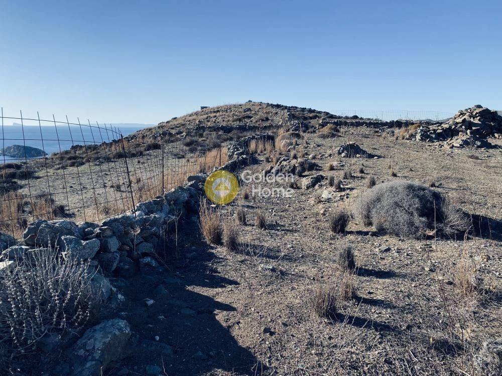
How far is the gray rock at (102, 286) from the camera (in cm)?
343.2
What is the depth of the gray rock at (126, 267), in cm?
434.0
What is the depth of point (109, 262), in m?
4.17
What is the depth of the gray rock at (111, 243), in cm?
431.6
